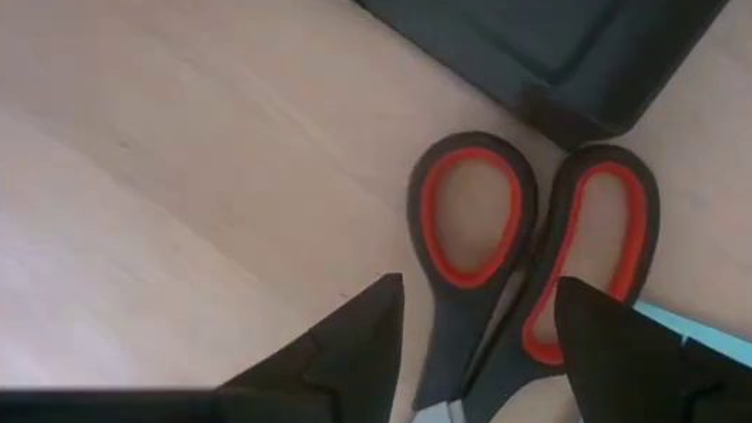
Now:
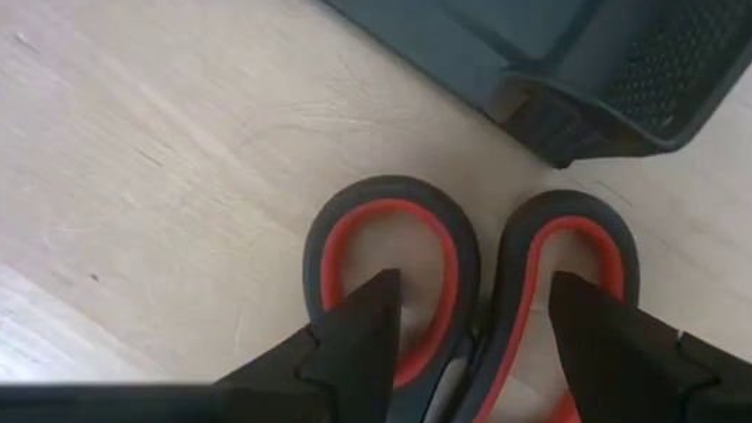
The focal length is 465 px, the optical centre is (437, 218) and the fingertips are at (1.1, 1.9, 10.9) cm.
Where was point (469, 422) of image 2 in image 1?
[523, 321]
